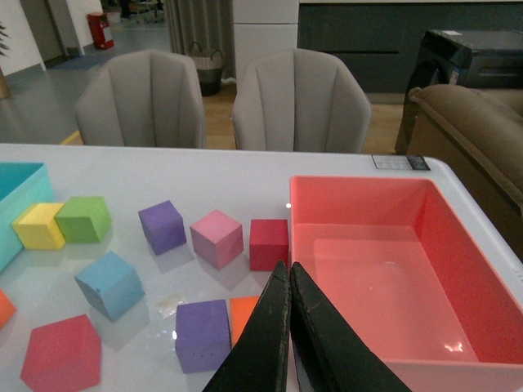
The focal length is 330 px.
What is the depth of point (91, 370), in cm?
36.7
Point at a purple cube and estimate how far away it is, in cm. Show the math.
Location: (202, 345)
Edges: (198, 302), (205, 371)
Apparent size = sqrt((205 - 198)^2 + (371 - 302)^2) = 69 px
Actual size ≈ 8.1 cm
Depth = focal length * actual size / apparent size = 330 * 8.1 / 69 = 38.7 cm
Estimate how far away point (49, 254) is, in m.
0.554
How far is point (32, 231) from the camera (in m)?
0.536
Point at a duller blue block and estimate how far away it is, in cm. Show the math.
Location: (109, 283)
Edges: (95, 261), (127, 309)
Apparent size = sqrt((127 - 95)^2 + (309 - 261)^2) = 58 px
Actual size ≈ 8.2 cm
Depth = focal length * actual size / apparent size = 330 * 8.2 / 58 = 46.7 cm
